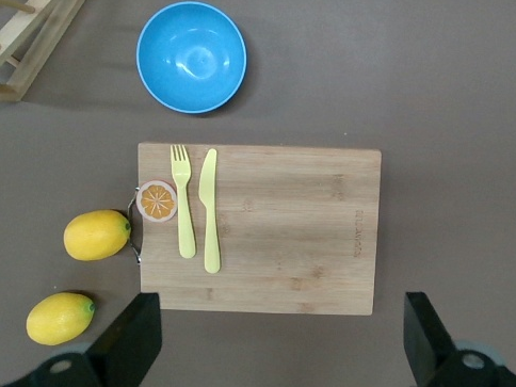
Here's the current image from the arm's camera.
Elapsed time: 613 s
[request] Does a 8.5 inches opening suffice to grasp the cutting board at (284, 237) across its width?
[reply] no
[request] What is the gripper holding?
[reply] The gripper is open and isn't holding anything.
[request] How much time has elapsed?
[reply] 613 seconds
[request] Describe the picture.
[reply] A wooden cutting board with a yellow-green fork and knife and a citrus slice lies on a grey surface, with two lemons to its left, a blue bowl above it and black gripper jaws at the bottom.
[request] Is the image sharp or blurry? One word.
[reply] Sharp
